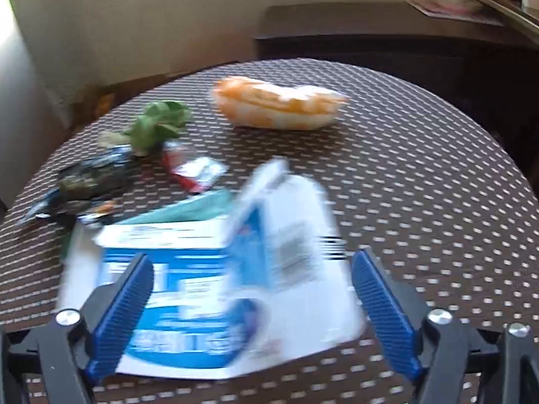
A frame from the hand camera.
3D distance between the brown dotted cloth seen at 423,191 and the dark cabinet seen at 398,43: 24.5 inches
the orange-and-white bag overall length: 4.9 inches
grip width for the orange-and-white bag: 1.7 inches
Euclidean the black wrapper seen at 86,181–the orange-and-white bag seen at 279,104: 8.1 inches
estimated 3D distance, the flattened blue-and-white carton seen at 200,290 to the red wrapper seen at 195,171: 4.8 inches
